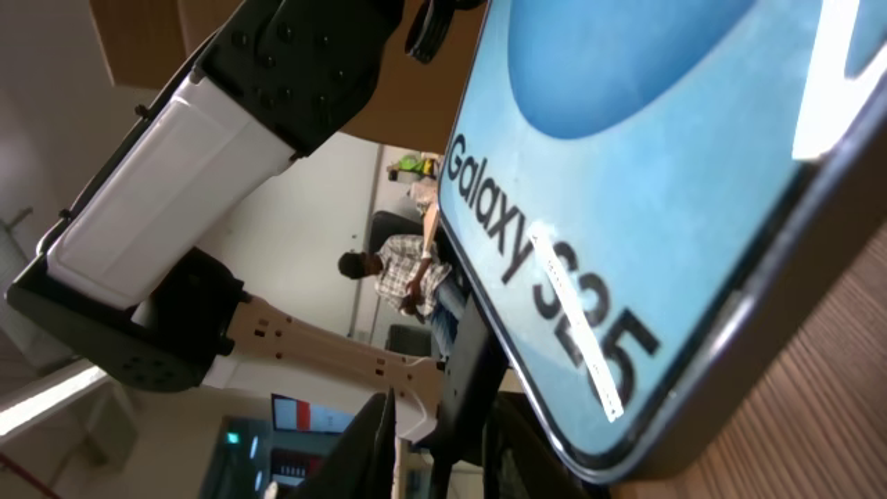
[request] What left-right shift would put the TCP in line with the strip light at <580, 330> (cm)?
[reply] right by 1.4
